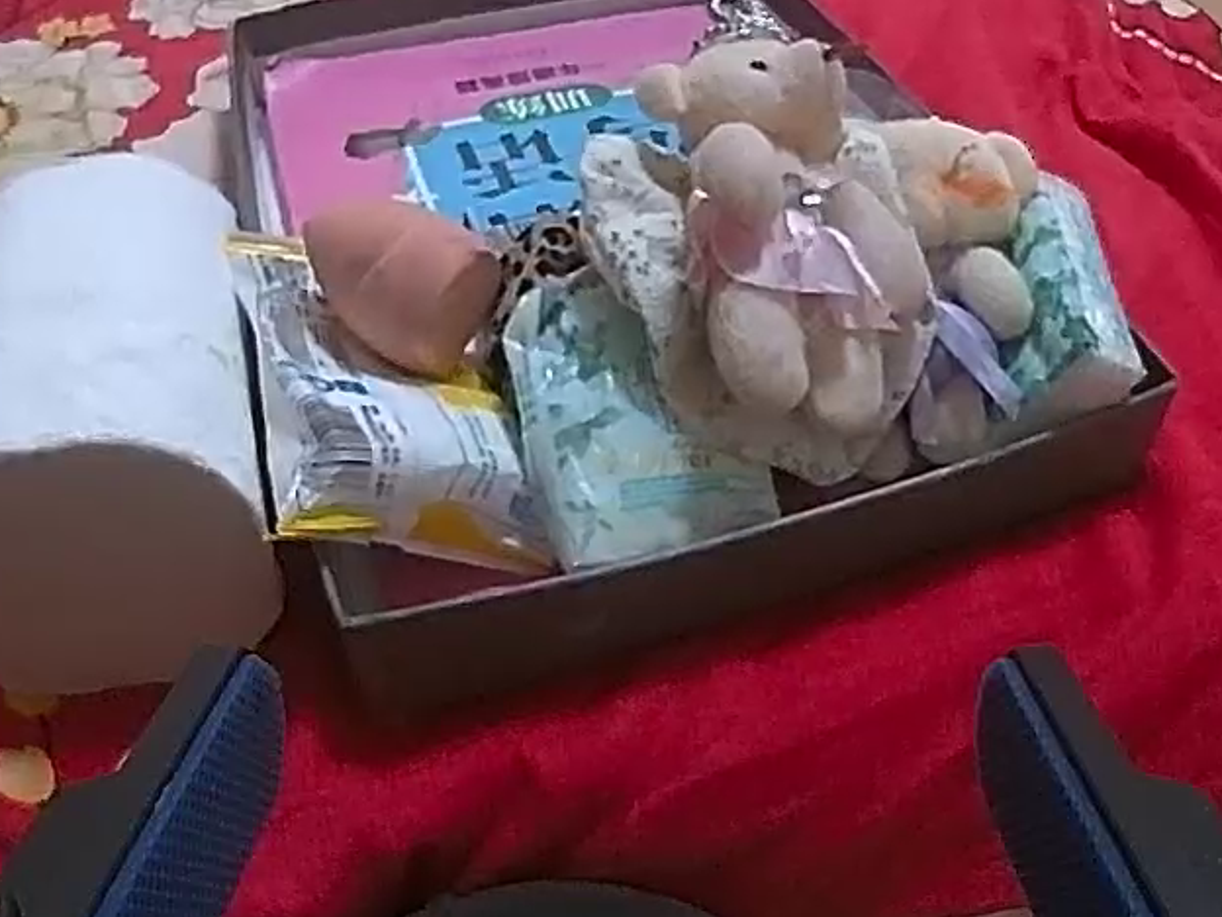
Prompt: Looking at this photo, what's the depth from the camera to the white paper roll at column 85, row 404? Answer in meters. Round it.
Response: The white paper roll at column 85, row 404 sits about 0.24 m away.

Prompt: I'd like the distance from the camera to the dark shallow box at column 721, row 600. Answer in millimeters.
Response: The depth is 280 mm.

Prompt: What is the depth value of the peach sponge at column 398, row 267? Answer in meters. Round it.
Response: About 0.29 m.

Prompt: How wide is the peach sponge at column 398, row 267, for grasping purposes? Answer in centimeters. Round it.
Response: Best guess: 5 cm.

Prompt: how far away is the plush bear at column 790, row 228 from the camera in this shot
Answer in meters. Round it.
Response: 0.27 m from the camera.

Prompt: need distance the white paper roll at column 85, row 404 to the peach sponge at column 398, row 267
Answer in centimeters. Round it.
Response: 9 cm

